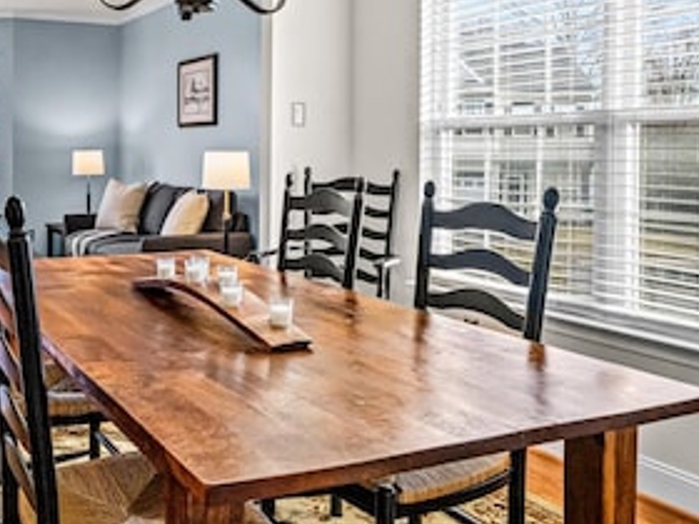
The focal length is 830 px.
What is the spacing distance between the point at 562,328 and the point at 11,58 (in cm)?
577

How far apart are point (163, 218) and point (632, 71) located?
3764mm

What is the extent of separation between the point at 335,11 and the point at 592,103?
1576 millimetres

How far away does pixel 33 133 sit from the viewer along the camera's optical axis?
7340mm

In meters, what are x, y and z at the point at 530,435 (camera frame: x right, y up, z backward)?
(0.26, -0.26, -1.38)

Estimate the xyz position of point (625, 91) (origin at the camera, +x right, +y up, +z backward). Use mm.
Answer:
(941, 612, -3108)

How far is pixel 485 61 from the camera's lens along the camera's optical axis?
365 cm

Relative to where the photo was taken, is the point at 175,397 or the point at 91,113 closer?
the point at 175,397

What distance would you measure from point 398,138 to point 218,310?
2348 millimetres

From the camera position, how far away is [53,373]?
2462 mm

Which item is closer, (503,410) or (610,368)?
(503,410)

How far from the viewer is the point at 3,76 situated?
23.5 feet

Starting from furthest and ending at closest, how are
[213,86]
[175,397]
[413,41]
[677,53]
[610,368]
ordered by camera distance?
[213,86], [413,41], [677,53], [610,368], [175,397]

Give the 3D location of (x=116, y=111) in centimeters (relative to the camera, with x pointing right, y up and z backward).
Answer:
(-226, 146, -774)

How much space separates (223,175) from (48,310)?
10.2ft

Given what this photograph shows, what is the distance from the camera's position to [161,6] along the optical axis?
667 centimetres

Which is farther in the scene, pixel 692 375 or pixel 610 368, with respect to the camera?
pixel 692 375

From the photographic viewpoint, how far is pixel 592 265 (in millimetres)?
3294

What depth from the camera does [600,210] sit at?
325 cm

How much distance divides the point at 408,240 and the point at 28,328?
2.97 meters

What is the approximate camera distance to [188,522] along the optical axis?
3.74 feet

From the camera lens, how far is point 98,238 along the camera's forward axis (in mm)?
5800

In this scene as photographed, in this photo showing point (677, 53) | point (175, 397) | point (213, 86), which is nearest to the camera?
point (175, 397)
